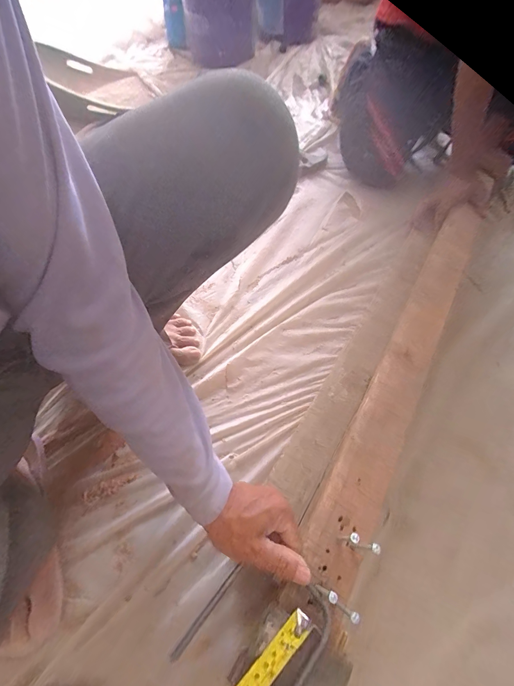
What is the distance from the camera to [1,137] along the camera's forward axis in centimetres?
15.2

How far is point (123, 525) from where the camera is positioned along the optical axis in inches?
16.08

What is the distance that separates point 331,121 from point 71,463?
1029 millimetres

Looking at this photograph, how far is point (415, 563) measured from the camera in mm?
384

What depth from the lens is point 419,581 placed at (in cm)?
37.6

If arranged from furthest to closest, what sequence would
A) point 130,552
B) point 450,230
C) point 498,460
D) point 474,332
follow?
point 450,230, point 474,332, point 498,460, point 130,552

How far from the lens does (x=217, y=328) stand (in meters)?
0.57

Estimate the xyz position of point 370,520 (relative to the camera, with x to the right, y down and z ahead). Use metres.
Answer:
(0.124, 0.193, 0.339)

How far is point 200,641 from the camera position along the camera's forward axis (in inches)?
13.59

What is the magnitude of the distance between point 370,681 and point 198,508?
0.26 meters

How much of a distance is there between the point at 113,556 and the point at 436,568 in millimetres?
401

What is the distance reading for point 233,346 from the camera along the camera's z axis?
1.785 ft

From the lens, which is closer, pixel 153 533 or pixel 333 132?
pixel 153 533

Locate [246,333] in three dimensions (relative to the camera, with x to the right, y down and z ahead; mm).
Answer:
(-19, -16, 555)

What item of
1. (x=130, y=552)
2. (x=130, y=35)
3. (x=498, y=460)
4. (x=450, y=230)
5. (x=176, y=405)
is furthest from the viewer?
(x=130, y=35)

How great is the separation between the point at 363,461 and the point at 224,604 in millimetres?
230

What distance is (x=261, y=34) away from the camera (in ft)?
3.58

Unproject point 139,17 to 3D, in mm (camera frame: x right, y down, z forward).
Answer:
(-459, -1268, 1215)

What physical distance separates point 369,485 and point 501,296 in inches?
18.02

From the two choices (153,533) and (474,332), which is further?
(474,332)

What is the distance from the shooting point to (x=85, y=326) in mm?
240

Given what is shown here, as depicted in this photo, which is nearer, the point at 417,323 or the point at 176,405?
the point at 176,405

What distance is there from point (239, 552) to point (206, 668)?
0.16 metres
